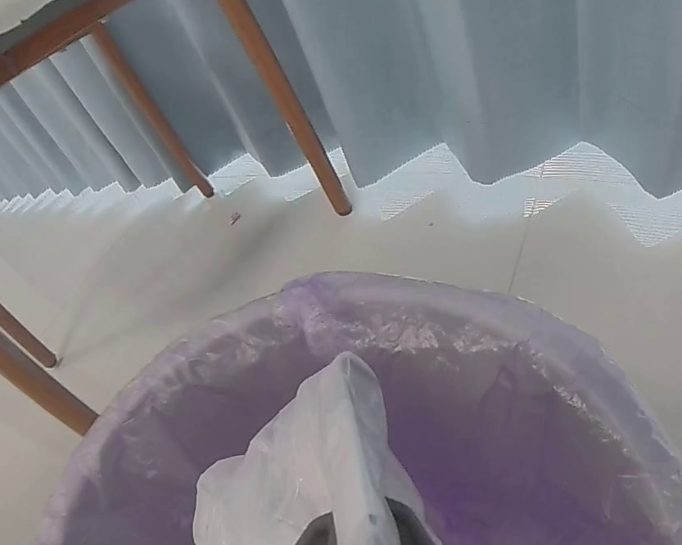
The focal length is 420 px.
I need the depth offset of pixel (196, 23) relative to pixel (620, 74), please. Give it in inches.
7.2 inches
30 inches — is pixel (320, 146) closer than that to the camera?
yes
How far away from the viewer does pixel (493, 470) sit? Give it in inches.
5.9 inches
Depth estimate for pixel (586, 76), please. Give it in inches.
16.4 inches
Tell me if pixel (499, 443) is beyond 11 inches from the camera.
no
